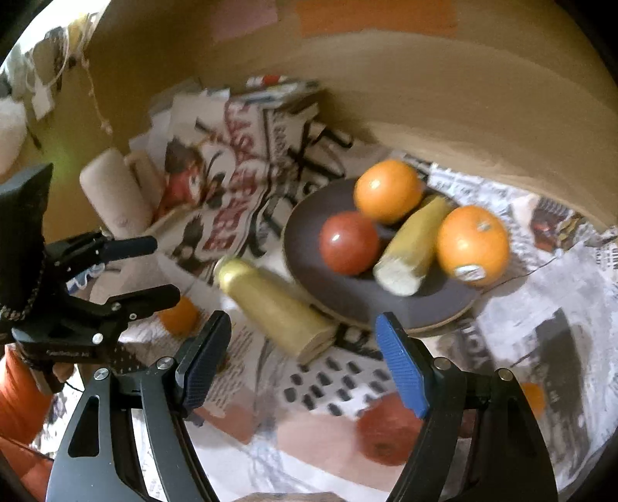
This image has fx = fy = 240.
### Width of the red tomato-like fruit at (350,243) please. No need to be exact.
approximately 5 cm

### depth of the red tomato-like fruit at (350,243)
No need to be exact.
approximately 17 cm

### Need depth of the dark round plate from the camera. No need to be exact.
approximately 24 cm

### How far is the red round fruit at (386,436) from me, looking through this camera? No need to be exact.
approximately 9 cm

